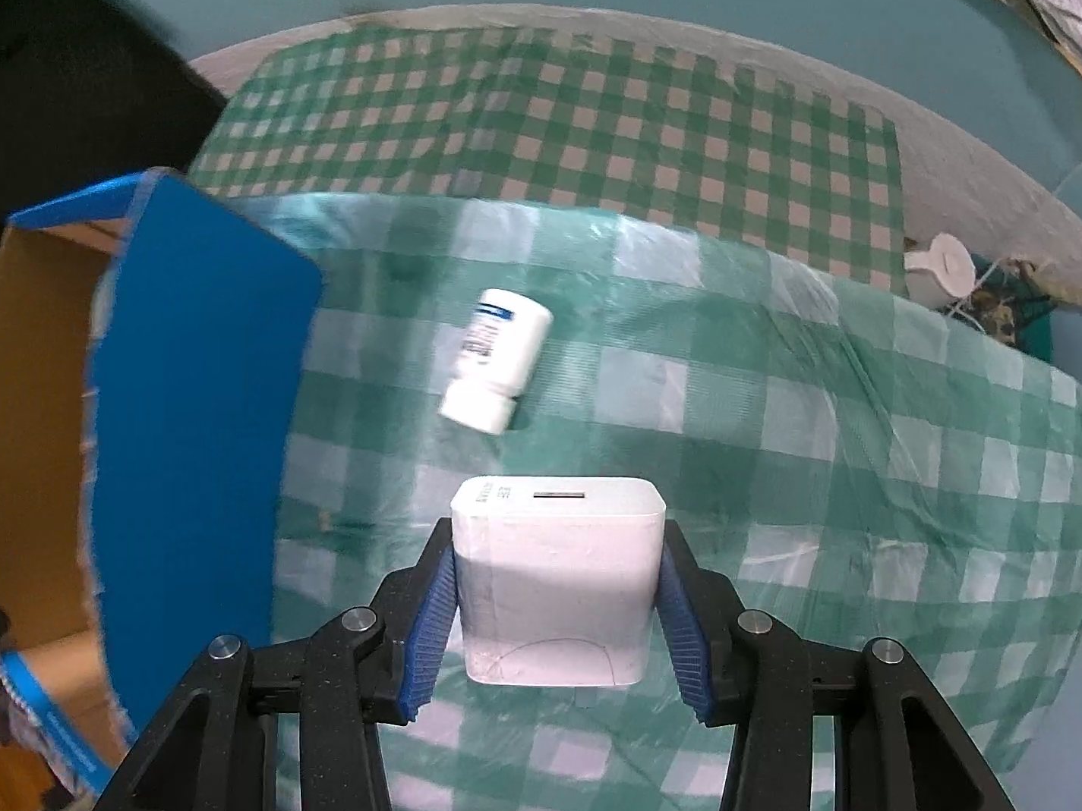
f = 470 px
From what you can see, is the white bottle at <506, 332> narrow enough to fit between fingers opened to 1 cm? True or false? False.
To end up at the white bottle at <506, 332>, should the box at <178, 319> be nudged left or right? Right.
